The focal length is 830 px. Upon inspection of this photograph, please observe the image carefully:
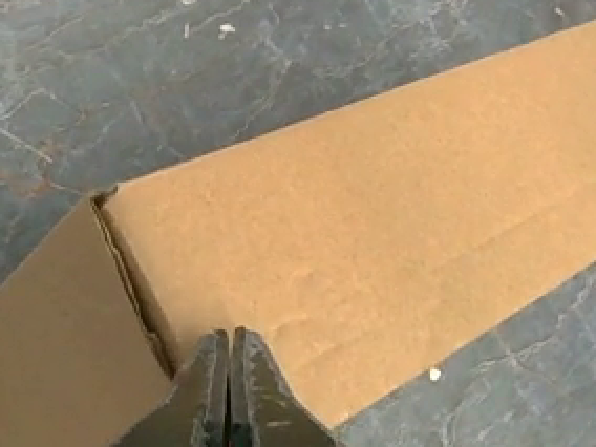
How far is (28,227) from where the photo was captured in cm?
32.9

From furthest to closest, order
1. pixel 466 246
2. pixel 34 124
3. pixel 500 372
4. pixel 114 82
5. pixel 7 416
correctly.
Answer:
pixel 500 372
pixel 114 82
pixel 34 124
pixel 7 416
pixel 466 246

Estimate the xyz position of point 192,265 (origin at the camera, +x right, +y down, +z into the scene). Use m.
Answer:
(-0.021, 0.008, 0.157)

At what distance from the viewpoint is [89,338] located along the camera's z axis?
7.05 inches

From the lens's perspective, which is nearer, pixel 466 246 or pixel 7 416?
pixel 466 246

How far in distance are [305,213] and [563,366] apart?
1.117 ft

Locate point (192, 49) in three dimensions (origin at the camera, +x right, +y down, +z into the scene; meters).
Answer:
(-0.052, -0.085, 0.401)

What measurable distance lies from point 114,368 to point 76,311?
1.6 cm

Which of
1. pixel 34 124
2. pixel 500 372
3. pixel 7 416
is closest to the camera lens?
pixel 7 416

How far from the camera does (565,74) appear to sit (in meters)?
0.236

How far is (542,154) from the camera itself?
21.7cm

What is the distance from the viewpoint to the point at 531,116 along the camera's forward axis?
0.724 ft

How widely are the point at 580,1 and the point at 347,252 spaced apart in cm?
48.0

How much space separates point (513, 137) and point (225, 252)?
9.1cm

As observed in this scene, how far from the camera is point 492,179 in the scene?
0.205 m

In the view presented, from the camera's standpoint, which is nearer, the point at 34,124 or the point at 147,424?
the point at 147,424

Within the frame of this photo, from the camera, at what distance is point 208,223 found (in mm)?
162

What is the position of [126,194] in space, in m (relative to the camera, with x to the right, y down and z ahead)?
(-0.033, -0.006, 0.156)

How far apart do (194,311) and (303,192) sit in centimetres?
3.8

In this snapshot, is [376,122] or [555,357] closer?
[376,122]

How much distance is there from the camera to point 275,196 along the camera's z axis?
6.77 inches

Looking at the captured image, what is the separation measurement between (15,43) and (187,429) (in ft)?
0.974

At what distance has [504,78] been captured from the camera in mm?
222
